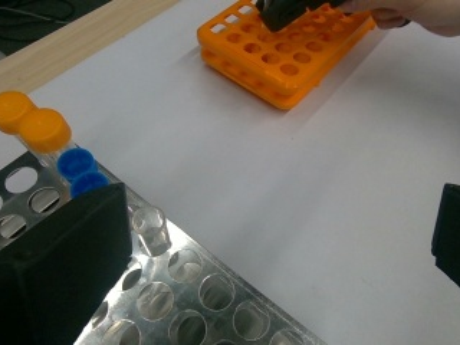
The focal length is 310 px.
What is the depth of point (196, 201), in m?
0.272
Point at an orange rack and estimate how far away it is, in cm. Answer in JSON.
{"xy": [279, 62], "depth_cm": 29.9}
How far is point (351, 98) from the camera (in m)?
0.347
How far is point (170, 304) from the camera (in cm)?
16.3
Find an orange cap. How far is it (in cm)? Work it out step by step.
Pixel: (43, 127)
Opposite edges: (29, 115), (61, 147)
Apparent size = sqrt((61 - 29)**2 + (147 - 115)**2) = 45 px
Physical size ~ 2.2 cm
Distance = focal length * physical size / apparent size = 310 * 2.2 / 45 = 15.2 cm
